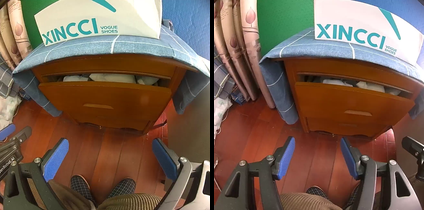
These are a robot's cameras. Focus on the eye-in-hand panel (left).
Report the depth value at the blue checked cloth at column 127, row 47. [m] 0.121 m
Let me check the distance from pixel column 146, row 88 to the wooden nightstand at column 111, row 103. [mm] 116 mm
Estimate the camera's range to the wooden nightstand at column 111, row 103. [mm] 298 mm
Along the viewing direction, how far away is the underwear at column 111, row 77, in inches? 10.4 in
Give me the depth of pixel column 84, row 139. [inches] 21.3 in
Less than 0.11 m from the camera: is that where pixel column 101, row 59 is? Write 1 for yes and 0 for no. 0
